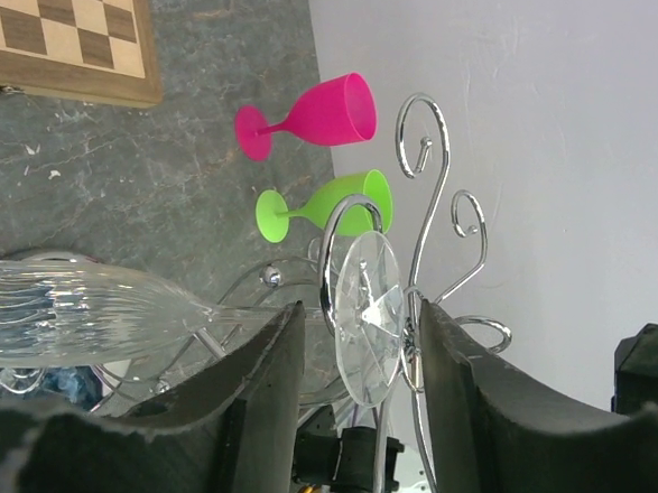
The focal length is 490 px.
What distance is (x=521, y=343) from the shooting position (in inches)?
31.96

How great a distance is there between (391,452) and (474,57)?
606 millimetres

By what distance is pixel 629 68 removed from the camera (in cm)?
66.2

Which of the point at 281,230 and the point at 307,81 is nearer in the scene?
the point at 281,230

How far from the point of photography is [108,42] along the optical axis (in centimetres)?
45.9

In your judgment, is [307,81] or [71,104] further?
[307,81]

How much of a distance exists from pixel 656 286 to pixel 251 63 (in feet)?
2.24

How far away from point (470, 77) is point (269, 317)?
49.3 centimetres

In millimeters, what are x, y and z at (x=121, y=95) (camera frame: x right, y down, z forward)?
(-192, -141, 468)

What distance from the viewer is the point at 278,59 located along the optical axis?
29.13 inches

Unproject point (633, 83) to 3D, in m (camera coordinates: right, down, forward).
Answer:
(0.439, -0.236, 0.663)

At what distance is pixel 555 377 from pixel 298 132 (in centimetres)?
58.7

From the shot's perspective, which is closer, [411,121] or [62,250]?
[62,250]

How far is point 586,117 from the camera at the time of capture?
2.298 feet

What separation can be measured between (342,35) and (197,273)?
0.53 meters

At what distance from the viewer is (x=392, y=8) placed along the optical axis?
810 millimetres

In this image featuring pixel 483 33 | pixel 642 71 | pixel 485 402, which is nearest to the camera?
pixel 485 402

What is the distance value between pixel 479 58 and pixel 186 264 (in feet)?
1.81

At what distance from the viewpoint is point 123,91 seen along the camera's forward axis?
0.47m

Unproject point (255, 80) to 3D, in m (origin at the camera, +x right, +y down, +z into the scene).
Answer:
(-0.102, -0.232, 0.688)

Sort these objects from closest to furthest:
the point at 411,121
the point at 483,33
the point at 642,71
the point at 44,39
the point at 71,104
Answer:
the point at 44,39
the point at 71,104
the point at 642,71
the point at 483,33
the point at 411,121

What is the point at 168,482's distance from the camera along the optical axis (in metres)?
0.05

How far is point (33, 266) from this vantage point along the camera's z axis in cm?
38.2
